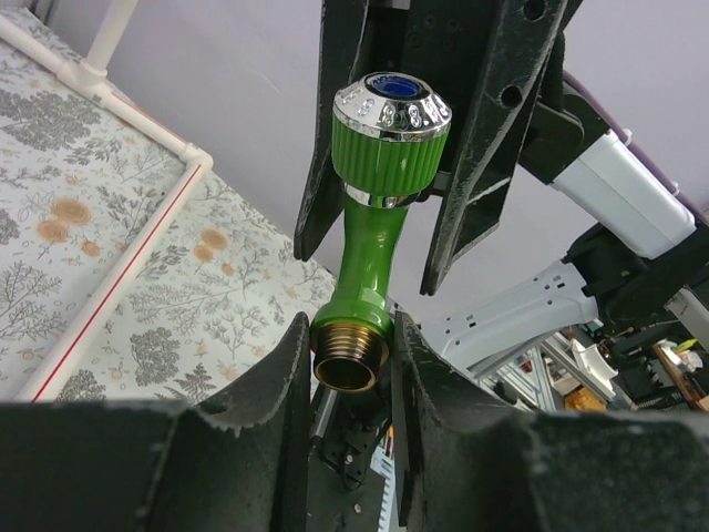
the point at (326, 416) or the point at (639, 234) nearer to camera
Answer in a sentence. Answer: It's the point at (639, 234).
If I'm looking through this camera, how far away is the point at (191, 350), in mm? Answer in a sentence. Answer: That's 481 mm.
Check whether the distance from the camera to the point at (531, 16) is below 68 mm. Answer: no
If I'm looking through this camera, how far away is the point at (353, 339), in mm? Tell me briefly. Answer: Looks like 126 mm.
What's the distance from my viewpoint to the point at (217, 186), in mm? Tell me briefly. Answer: 712 mm or so.
If I drew a straight line from the point at (84, 20) to the point at (531, 16), how long would it be, in mm? Tell me briefly. Answer: Just about 827 mm.
Could you estimate how far the point at (84, 20) is from the camera, in mm? Answer in a sentence. Answer: The camera is 716 mm from the point at (84, 20).
How much distance lies between the point at (191, 350) and the point at (353, 339), point to point, in mm? Answer in a sentence. Answer: It's about 407 mm.
